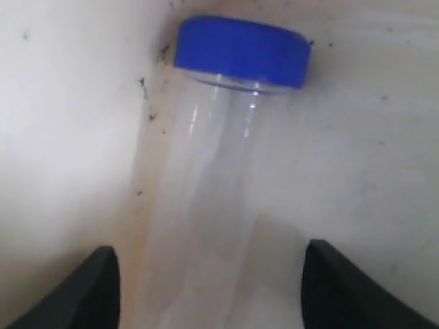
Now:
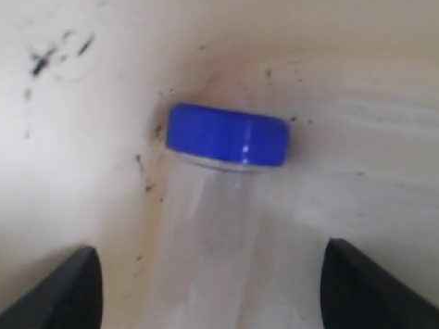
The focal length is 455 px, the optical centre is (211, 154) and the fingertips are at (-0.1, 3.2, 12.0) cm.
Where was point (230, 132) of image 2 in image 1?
[246, 46]
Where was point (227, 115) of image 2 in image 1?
[244, 25]
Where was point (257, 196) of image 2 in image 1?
[270, 123]
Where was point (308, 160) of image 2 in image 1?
[328, 87]
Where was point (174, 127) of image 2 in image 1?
[184, 41]
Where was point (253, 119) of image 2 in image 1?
[272, 31]
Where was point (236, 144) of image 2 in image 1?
[252, 59]
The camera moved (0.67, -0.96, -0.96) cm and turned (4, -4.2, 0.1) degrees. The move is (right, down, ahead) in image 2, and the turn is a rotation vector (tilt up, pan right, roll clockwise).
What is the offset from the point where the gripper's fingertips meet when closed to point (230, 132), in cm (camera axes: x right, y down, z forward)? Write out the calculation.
In image 1: (246, 46)
Lens distortion: small
Without the rotation = (246, 46) rotated by (-4, 4.2, -0.1) degrees = (279, 78)
Shift in y = 78 - 132 = -54 px
Pixels from centre = 78 - 154 = -76 px
Depth = (focal length × move down - pixels from centre × move ahead) / shift = (455 × (-0.96) - (-76) × (-0.96)) / (-54) = (-436.8 - 72.96) / (-54) = -509.76 / (-54) = 9.4 cm
Right of the camera = (x - centre x) × depth / focal length = (230 - 211) × 9.4 / 455 = 0.4 cm
Down from the camera = (y - centre y) × depth / focal length = (132 - 154) × 9.4 / 455 = -0.5 cm
From the fingertips = (right, down, depth) - fingertips = (0.4, -0.5, 9.4) - (-0.1, 3.2, 12.0) = (0.5, -3.7, -2.6) cm
Would closing now pinch that exact spot? no
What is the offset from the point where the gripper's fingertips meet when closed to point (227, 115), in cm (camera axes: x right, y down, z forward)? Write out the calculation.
In image 1: (244, 25)
Lens distortion: small
Without the rotation = (244, 25) rotated by (-4, 4.2, -0.1) degrees = (277, 58)
Shift in y = 58 - 115 = -57 px
Pixels from centre = 58 - 154 = -96 px
Depth = (focal length × move down - pixels from centre × move ahead) / shift = (455 × (-0.96) - (-96) × (-0.96)) / (-57) = (-436.8 - 92.16) / (-57) = -528.96 / (-57) = 9.3 cm
Right of the camera = (x - centre x) × depth / focal length = (227 - 211) × 9.3 / 455 = 0.3 cm
Down from the camera = (y - centre y) × depth / focal length = (115 - 154) × 9.3 / 455 = -0.8 cm
From the fingertips = (right, down, depth) - fingertips = (0.3, -0.8, 9.3) - (-0.1, 3.2, 12.0) = (0.4, -4.0, -2.7) cm
Would closing now pinch that exact spot? no
